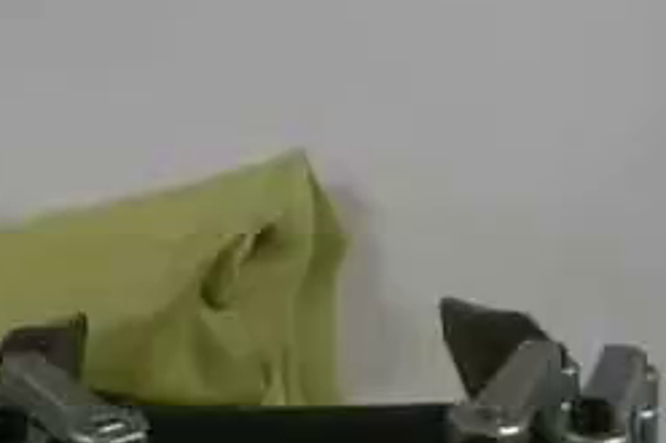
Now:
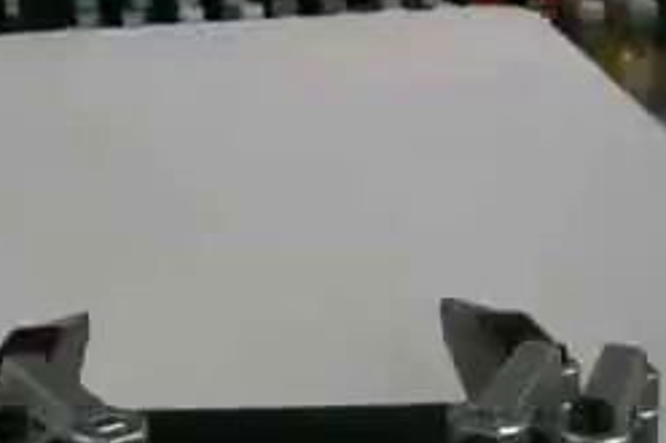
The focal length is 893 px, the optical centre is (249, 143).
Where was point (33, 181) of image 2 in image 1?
[88, 26]
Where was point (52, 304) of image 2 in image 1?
[111, 139]
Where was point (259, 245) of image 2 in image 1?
[320, 94]
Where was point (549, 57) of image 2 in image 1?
out of view
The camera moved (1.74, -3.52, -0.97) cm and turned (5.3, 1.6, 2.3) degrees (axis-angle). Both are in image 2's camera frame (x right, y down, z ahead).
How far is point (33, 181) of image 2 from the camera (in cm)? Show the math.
Match in image 1: (88, 26)
Lens distortion: small
Without the rotation = (88, 26) rotated by (-5.3, -1.6, -2.3) degrees = (60, 116)
Shift in y = 116 - 181 = -65 px
Pixels from centre = 116 - 143 = -27 px
Depth = (focal length × move down - pixels from centre × move ahead) / shift = (893 × (-3.52) - (-27) × (-0.97)) / (-65) = (-3143.36 - 26.19) / (-65) = -3169.55 / (-65) = 48.8 cm
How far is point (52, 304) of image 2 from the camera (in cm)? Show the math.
Match in image 1: (111, 139)
Lens distortion: small
Without the rotation = (111, 139) rotated by (-5.3, -1.6, -2.3) degrees = (86, 228)
Shift in y = 228 - 304 = -76 px
Pixels from centre = 228 - 143 = 85 px
Depth = (focal length × move down - pixels from centre × move ahead) / shift = (893 × (-3.52) - 85 × (-0.97)) / (-76) = (-3143.36 - (-82.45)) / (-76) = -3060.91 / (-76) = 40.3 cm
